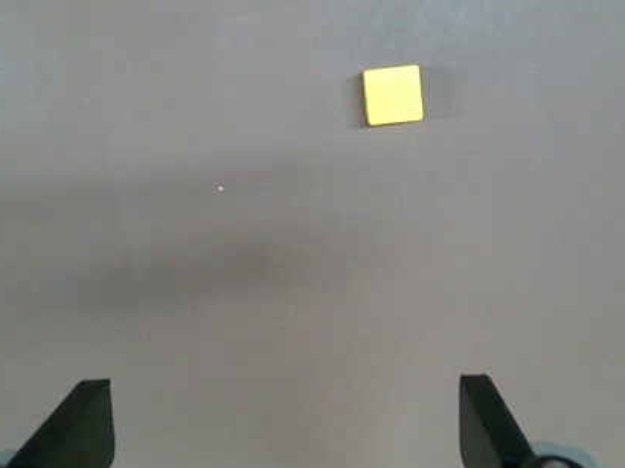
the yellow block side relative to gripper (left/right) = right
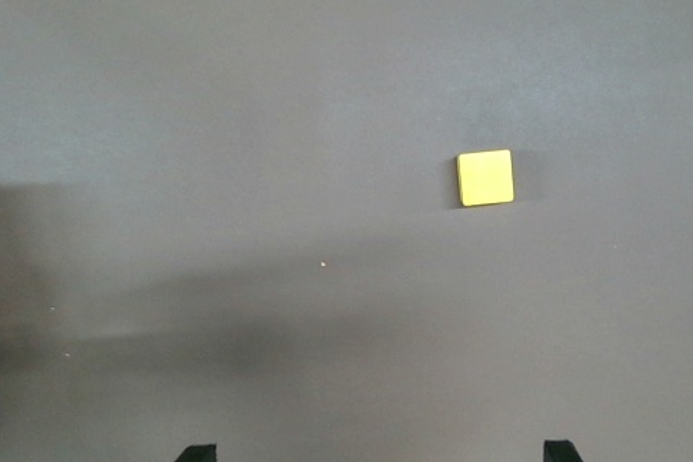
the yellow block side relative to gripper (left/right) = right
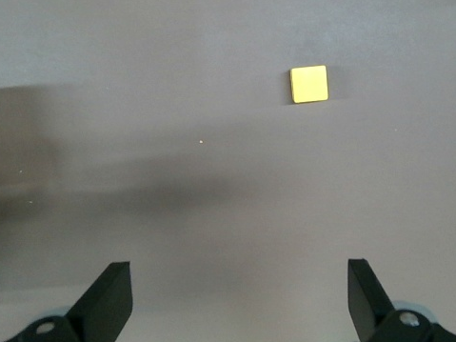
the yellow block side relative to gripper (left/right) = right
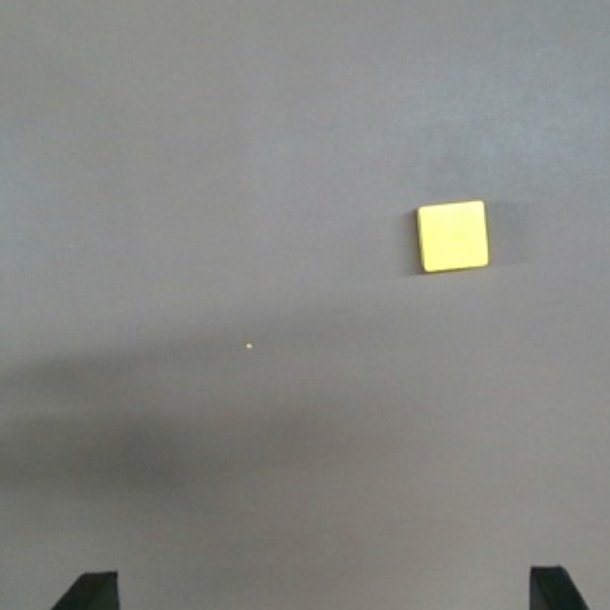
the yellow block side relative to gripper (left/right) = right
